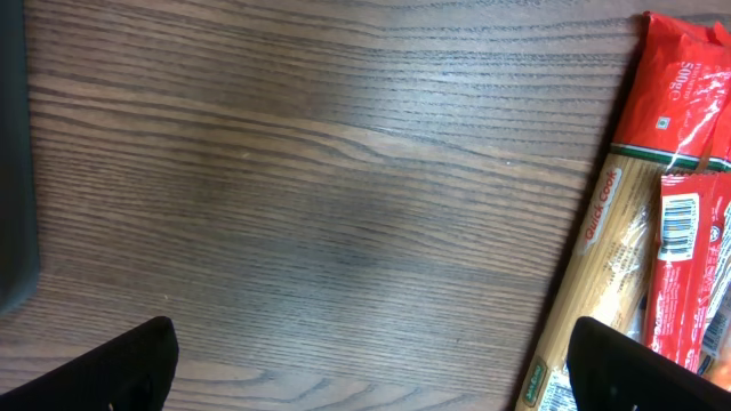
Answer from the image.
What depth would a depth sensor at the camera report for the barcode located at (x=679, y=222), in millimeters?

173

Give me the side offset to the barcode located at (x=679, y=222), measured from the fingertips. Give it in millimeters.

right: 148

